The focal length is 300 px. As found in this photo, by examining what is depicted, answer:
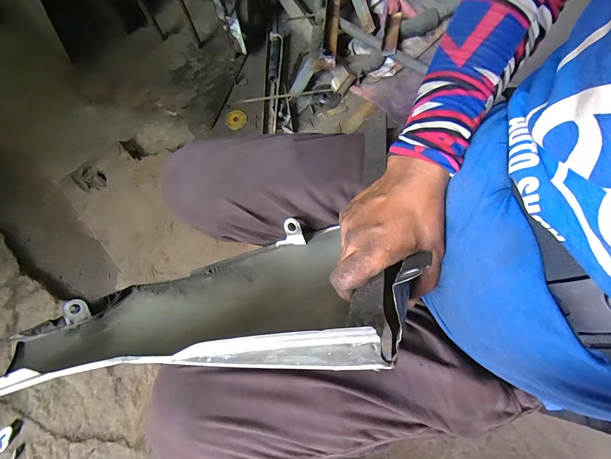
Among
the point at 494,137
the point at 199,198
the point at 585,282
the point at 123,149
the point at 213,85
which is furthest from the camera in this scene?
the point at 213,85

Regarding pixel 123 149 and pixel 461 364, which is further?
pixel 123 149

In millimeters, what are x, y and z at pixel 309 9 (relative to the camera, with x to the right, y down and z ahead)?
(14, -743, 1025)

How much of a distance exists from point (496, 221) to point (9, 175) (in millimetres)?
1232

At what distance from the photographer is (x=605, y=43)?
154 mm

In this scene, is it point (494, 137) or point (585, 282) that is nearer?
point (585, 282)

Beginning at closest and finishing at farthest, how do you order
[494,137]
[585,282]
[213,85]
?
[585,282]
[494,137]
[213,85]

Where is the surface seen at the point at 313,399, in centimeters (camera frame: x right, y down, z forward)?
(0.7, 14.8, 26.4)

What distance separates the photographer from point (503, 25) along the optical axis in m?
0.247

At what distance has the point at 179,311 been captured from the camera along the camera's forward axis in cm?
36.3

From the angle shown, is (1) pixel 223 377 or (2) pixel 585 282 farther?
(1) pixel 223 377

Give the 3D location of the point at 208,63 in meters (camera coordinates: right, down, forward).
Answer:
(-0.313, -0.537, 0.981)

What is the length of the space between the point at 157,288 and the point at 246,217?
150 millimetres

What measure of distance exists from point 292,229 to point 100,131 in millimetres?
897

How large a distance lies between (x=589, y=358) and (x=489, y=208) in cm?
12.1

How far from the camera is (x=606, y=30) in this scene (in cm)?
15.6

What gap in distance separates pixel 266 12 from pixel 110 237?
0.833 meters

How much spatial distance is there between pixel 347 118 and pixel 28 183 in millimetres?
960

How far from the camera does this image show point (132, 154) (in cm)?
85.7

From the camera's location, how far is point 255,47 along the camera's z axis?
41.75 inches

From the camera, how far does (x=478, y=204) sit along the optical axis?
23.9 centimetres

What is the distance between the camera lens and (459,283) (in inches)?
9.96

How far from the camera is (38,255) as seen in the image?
2.686ft
